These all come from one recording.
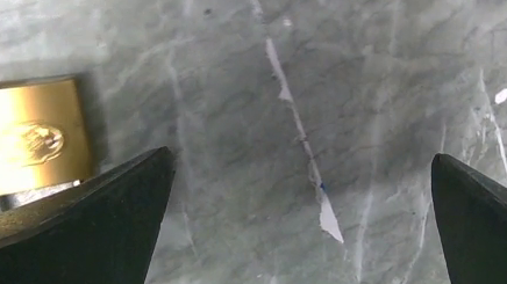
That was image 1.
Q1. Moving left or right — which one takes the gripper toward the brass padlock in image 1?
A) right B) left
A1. B) left

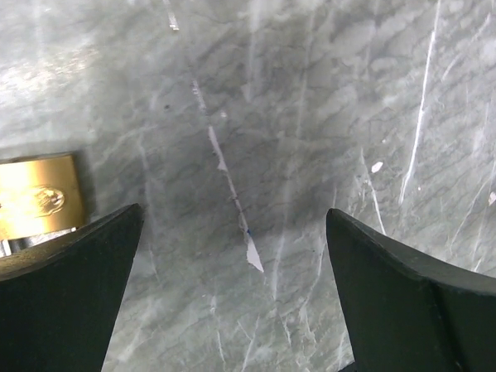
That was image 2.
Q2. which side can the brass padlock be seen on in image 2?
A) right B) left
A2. B) left

